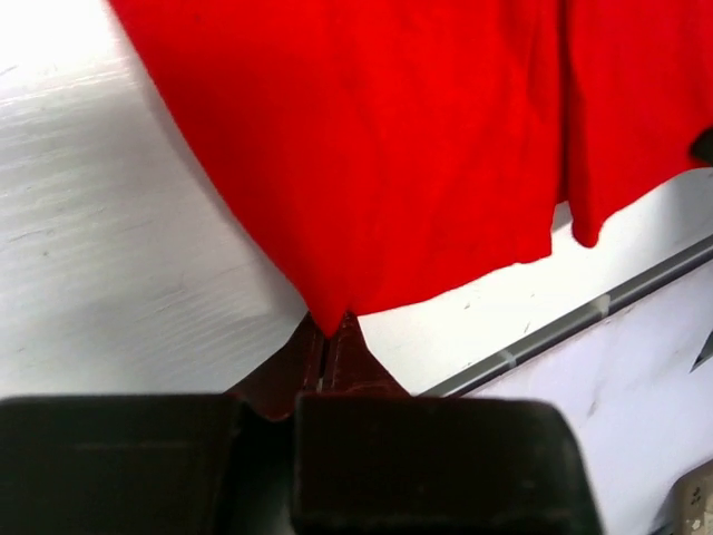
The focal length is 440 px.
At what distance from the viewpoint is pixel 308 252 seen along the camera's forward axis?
5.22 inches

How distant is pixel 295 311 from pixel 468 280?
2.77 inches

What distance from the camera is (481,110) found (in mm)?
141

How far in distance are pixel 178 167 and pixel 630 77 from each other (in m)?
0.164

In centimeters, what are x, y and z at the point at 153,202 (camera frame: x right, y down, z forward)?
(-4.9, -1.8, 11.0)

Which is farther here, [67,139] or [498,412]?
[67,139]

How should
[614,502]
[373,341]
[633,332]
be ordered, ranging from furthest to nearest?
1. [614,502]
2. [633,332]
3. [373,341]

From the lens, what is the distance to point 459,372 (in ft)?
0.662

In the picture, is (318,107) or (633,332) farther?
(633,332)

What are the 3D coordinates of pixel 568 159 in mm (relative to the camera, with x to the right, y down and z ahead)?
(85, -43, 167)

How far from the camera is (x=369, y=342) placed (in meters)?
0.167

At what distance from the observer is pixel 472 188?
0.152 metres

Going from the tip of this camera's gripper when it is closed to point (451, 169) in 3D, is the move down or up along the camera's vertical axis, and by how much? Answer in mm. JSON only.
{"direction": "up", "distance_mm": 50}

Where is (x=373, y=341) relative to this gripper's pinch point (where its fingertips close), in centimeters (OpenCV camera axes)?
(1.5, 1.0, 1.8)

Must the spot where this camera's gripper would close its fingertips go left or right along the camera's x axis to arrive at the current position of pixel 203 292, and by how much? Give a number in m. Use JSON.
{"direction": "left", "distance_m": 0.037}

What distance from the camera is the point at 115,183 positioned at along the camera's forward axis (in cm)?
10.4

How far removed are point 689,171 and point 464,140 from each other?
15.0 centimetres

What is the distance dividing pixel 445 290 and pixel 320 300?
5.4 cm

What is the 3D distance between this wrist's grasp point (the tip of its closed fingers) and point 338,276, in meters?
0.018

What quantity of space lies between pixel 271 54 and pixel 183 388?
101mm

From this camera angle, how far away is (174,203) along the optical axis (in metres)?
0.113

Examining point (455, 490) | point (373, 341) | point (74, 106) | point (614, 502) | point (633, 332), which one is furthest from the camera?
point (614, 502)

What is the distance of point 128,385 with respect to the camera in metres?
0.129

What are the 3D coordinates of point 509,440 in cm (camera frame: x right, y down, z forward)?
(1.2, 1.3, 3.2)

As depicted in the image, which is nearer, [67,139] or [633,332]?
[67,139]

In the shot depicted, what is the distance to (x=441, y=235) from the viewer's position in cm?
15.4

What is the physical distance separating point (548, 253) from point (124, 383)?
168mm
